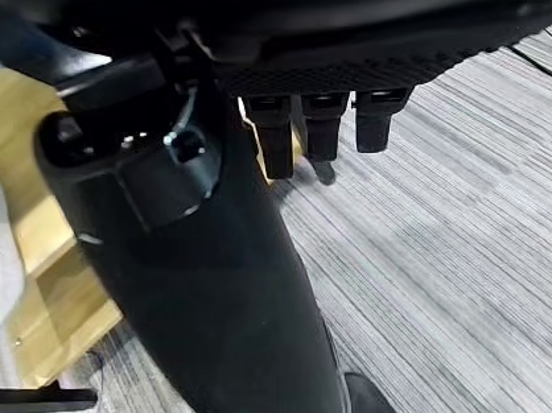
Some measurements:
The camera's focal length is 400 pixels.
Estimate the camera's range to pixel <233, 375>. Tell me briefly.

The scene depth at pixel <233, 375> is 68mm.

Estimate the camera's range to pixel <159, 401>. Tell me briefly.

The scene depth at pixel <159, 401> is 633mm.

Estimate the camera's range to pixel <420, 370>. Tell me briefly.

The scene depth at pixel <420, 370> is 540mm.

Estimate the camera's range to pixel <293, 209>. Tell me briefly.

The scene depth at pixel <293, 209> is 690mm.

